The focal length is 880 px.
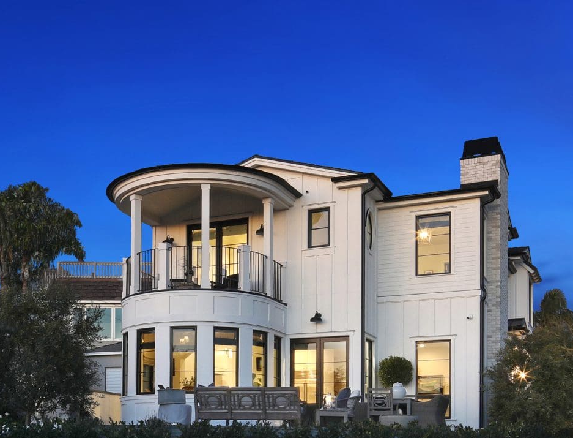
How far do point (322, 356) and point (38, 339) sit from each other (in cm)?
770

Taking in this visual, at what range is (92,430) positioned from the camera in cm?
1267

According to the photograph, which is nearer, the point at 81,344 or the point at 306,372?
the point at 81,344

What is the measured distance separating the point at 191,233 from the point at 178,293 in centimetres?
359

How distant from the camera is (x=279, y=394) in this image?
14963mm

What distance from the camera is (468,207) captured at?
2254 cm

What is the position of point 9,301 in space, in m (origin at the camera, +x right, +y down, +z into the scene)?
(-5.65, 1.67, 17.57)

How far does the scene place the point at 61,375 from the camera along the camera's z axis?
1780cm

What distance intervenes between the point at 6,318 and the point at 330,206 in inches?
350

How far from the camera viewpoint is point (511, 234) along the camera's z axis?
27.8m

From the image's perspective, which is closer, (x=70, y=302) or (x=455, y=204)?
(x=70, y=302)

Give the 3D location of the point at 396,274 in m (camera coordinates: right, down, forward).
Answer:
(2.90, 1.47, 23.28)

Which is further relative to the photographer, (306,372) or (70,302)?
(306,372)

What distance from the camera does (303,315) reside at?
22.5 metres

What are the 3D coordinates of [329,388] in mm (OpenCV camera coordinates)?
(1081, 4281, 22071)

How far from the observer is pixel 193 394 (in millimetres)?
19490

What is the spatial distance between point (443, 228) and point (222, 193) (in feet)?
19.2

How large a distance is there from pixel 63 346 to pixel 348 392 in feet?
20.3

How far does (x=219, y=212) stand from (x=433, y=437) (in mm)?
11007

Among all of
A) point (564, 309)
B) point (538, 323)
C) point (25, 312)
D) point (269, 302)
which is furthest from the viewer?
point (564, 309)

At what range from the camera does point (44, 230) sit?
3662cm

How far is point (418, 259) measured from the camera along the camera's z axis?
23.2 m

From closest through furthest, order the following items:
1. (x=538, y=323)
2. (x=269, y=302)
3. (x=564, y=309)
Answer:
1. (x=269, y=302)
2. (x=538, y=323)
3. (x=564, y=309)
